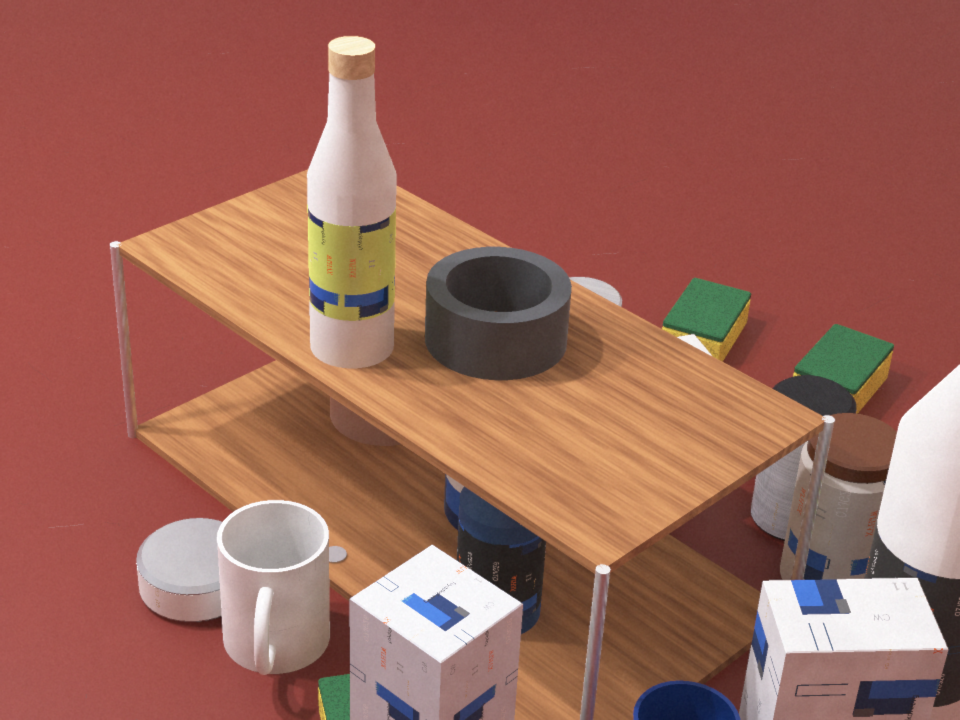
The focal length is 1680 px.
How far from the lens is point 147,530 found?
1312 millimetres

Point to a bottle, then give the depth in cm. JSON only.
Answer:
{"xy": [351, 219], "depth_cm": 111.4}

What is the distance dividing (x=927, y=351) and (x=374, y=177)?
2.244 feet

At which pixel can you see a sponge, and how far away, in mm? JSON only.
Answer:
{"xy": [710, 315], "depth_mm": 1542}

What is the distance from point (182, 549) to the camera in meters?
1.242

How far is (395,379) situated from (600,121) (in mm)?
851

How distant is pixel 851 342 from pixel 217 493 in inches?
22.94

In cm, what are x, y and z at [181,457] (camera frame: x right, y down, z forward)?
(-24.5, 8.0, 137.8)

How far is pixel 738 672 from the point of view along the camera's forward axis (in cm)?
120.9

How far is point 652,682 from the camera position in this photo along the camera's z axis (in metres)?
1.187

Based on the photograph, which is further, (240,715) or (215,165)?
(215,165)

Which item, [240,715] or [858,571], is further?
[858,571]

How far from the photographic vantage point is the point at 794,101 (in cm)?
201.4

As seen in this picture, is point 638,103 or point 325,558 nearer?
point 325,558

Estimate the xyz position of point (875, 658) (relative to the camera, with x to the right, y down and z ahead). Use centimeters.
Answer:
(23.7, 17.9, 100.5)

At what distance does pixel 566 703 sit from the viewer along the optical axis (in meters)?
1.166

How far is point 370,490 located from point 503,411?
24.2cm

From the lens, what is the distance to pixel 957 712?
114.8 cm

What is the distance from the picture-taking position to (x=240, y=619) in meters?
1.168
